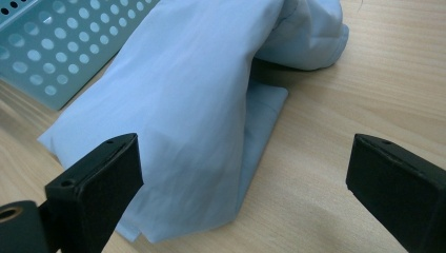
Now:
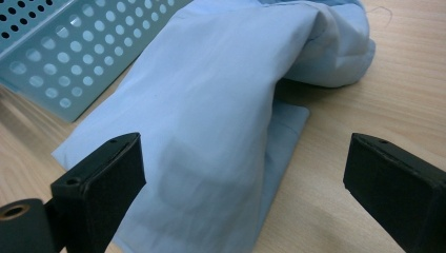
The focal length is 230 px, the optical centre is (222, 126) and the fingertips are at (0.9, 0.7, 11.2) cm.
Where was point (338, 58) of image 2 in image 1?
[311, 39]
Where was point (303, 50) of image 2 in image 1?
[277, 28]
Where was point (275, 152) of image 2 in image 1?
[255, 129]
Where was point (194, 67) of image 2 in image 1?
[177, 46]
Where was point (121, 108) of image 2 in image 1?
[107, 91]
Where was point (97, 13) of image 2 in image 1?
[81, 0]
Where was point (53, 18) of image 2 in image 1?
[35, 3]
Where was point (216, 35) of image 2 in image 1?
[196, 16]
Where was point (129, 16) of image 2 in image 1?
[114, 4]
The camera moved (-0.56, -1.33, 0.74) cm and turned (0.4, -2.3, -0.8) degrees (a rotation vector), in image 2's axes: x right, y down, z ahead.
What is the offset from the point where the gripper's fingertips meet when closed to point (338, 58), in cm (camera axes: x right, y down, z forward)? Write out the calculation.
Same point in image 1: (311, 39)
Lens distortion: small
Corrected for the turn = (311, 39) rotated by (-0.4, 2.3, 0.8) degrees = (323, 41)
Shift in y = 41 - 58 = -17 px
Pixels from centre = 41 - 126 = -85 px
Depth = (focal length × move down - pixels from centre × move ahead) / shift = (230 × (-1.33) - (-85) × 0.74) / (-17) = (-305.9 - (-62.9)) / (-17) = -243 / (-17) = 14.3 cm
Right of the camera = (x - centre x) × depth / focal length = (338 - 222) × 14.3 / 230 = 7.2 cm
Down from the camera = (y - centre y) × depth / focal length = (58 - 126) × 14.3 / 230 = -4.2 cm
From the fingertips = (right, down, depth) - fingertips = (7.2, -4.2, 14.3) - (0.9, 0.7, 11.2) = (6.3, -4.9, 3.1) cm
Between the fingers? no
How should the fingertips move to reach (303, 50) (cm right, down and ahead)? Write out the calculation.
Same point in image 1: (277, 28)
Lens distortion: small
Corrected for the turn = (277, 28) rotated by (-0.4, 2.3, 0.8) degrees = (288, 30)
Shift in y = 30 - 50 = -20 px
Pixels from centre = 30 - 126 = -96 px
Depth = (focal length × move down - pixels from centre × move ahead) / shift = (230 × (-1.33) - (-96) × 0.74) / (-20) = (-305.9 - (-71.04)) / (-20) = -234.86 / (-20) = 11.7 cm
Right of the camera = (x - centre x) × depth / focal length = (303 - 222) × 11.7 / 230 = 4.1 cm
Down from the camera = (y - centre y) × depth / focal length = (50 - 126) × 11.7 / 230 = -3.9 cm
From the fingertips = (right, down, depth) - fingertips = (4.1, -3.9, 11.7) - (0.9, 0.7, 11.2) = (3.2, -4.6, 0.5) cm
Between the fingers? no
